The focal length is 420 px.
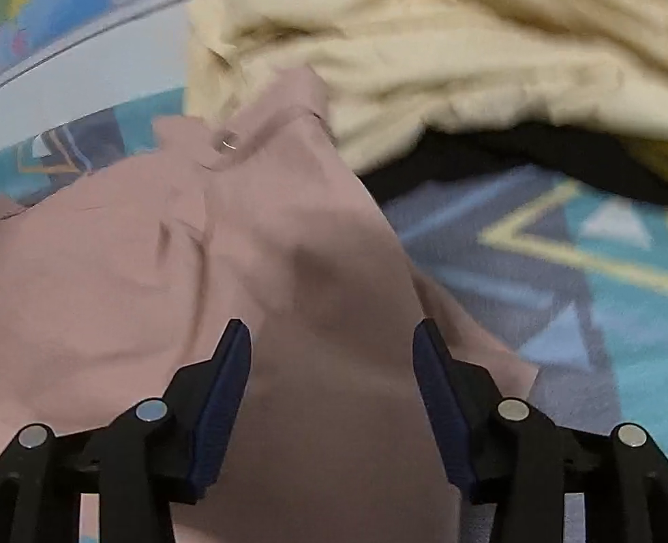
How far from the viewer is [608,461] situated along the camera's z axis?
65mm

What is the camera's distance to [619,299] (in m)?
0.18

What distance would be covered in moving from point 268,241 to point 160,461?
13.5 centimetres

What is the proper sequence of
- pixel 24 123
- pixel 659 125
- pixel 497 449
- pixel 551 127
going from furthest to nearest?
1. pixel 24 123
2. pixel 551 127
3. pixel 659 125
4. pixel 497 449

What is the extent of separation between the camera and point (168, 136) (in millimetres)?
277

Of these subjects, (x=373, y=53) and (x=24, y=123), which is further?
(x=24, y=123)

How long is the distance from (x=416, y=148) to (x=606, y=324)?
0.15 metres

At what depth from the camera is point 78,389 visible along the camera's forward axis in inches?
6.96

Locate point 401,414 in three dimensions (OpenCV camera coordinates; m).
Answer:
(0.024, 0.051, 0.142)

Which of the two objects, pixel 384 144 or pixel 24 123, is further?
pixel 24 123

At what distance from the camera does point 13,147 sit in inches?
18.92

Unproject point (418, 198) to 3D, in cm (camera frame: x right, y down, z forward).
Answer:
(5.4, -4.6, 26.0)

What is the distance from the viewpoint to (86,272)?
0.23 meters

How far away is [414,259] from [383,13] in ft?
0.52

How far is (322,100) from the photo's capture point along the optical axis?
21.7cm

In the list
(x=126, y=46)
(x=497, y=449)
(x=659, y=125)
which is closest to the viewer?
(x=497, y=449)

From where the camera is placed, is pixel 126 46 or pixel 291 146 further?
pixel 126 46

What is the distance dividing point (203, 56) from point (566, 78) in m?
0.27

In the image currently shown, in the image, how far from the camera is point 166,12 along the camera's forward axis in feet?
1.12

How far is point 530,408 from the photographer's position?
0.256 ft

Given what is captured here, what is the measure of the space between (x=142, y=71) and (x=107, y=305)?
0.31 metres

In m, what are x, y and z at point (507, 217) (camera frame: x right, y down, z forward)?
(0.102, -0.030, 0.230)

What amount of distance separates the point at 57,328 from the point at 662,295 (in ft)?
1.09
